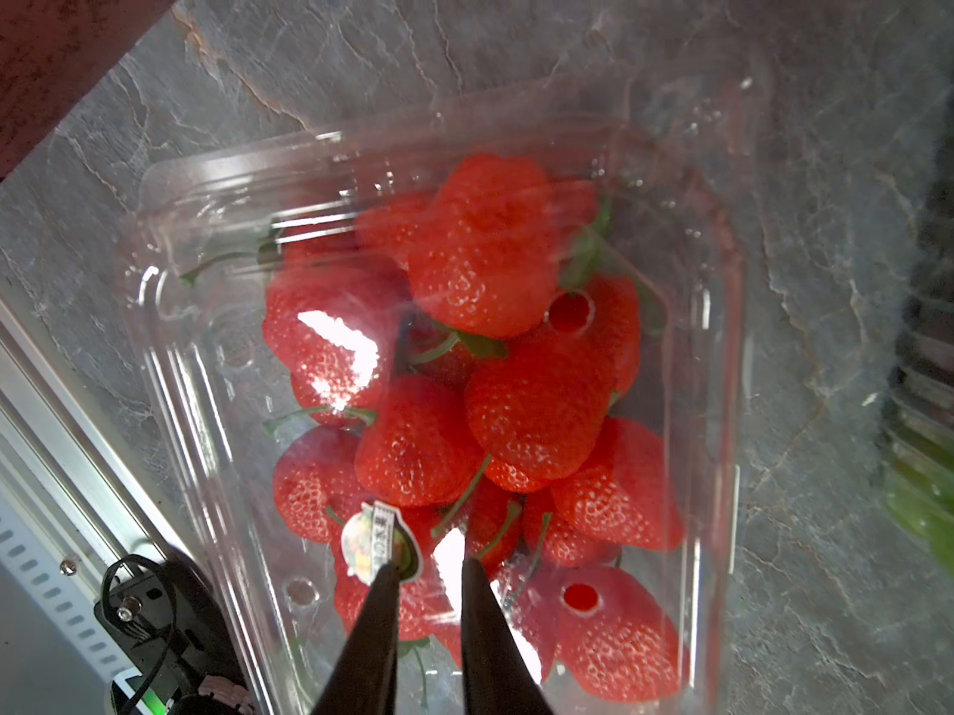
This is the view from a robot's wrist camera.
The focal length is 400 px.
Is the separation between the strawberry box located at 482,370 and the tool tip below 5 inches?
yes
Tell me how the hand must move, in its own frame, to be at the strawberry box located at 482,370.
right 0.6 inches / up 1.3 inches / forward 1.4 inches
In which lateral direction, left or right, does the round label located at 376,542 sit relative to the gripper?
left
